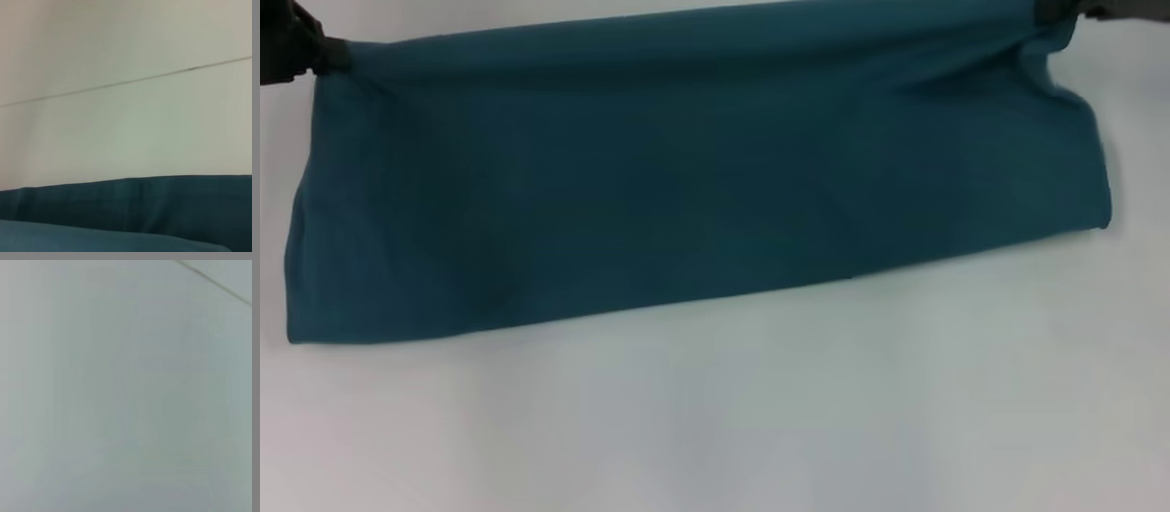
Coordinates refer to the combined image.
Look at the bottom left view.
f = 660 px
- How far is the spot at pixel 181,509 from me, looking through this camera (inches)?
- 12.0 in
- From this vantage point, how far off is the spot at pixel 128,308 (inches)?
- 13.2 in
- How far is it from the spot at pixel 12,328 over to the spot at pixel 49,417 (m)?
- 0.042 m
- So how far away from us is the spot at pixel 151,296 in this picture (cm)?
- 34.8 cm
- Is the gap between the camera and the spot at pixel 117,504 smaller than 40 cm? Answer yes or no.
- Yes
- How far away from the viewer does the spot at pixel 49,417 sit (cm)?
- 27.9 cm
